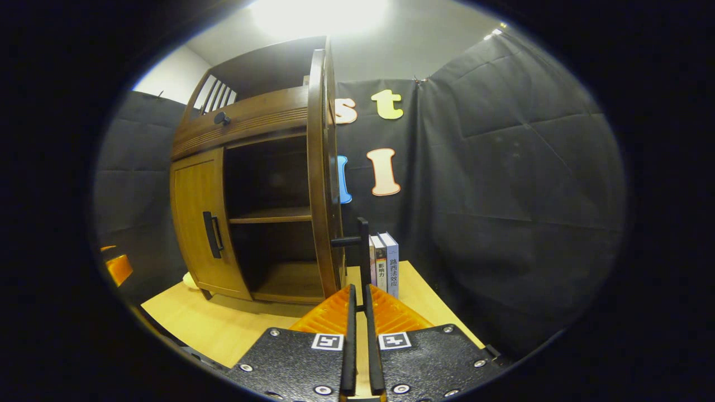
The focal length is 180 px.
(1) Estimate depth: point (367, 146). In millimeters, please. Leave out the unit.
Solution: 1008
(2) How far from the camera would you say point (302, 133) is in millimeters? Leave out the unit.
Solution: 367
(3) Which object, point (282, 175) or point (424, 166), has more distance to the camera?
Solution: point (424, 166)
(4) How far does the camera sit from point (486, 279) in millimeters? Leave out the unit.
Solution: 506
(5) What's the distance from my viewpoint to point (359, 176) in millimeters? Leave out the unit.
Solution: 1015
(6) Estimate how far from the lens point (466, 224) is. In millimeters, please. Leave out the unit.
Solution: 640
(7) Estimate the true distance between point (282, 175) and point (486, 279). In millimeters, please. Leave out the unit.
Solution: 938
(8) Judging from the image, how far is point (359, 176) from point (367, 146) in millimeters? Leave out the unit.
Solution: 215
